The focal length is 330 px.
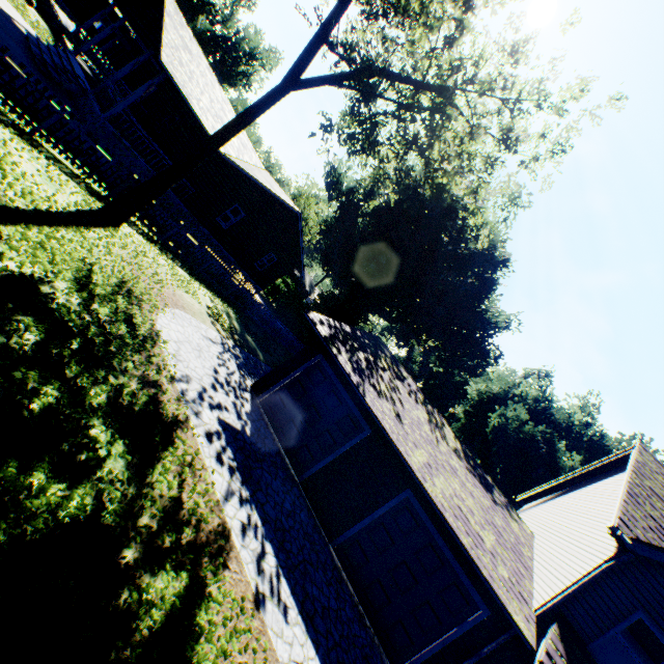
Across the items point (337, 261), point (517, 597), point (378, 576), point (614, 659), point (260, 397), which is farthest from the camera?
point (337, 261)

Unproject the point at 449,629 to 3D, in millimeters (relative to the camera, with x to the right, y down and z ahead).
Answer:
(3140, 7925, 8852)

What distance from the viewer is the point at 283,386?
12.7 m

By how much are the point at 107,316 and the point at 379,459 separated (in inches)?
339

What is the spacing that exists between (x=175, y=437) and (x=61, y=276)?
3.93 metres

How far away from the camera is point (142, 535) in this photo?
181 inches

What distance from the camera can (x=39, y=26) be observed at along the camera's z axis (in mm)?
19703

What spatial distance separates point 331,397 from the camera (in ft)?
39.5

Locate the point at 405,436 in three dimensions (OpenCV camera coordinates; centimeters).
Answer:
(232, 331, 1055)

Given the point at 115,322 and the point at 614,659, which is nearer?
the point at 115,322

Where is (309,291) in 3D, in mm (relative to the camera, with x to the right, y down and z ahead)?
(-4231, -7773, 62969)

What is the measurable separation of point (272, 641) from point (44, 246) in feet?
27.8

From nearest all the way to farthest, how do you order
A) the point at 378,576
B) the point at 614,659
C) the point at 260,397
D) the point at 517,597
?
1. the point at 517,597
2. the point at 378,576
3. the point at 260,397
4. the point at 614,659

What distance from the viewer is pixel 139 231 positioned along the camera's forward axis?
12.7 metres

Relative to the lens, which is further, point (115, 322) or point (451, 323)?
point (451, 323)

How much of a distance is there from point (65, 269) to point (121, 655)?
262 inches

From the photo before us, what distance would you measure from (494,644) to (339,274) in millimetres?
31318

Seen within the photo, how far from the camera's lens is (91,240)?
8.84m

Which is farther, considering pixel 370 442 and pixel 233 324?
pixel 233 324

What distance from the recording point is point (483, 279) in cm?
3828

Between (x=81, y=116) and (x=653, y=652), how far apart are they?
34.9 m

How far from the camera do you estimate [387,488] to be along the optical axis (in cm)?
1045

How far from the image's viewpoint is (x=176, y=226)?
13.9 m
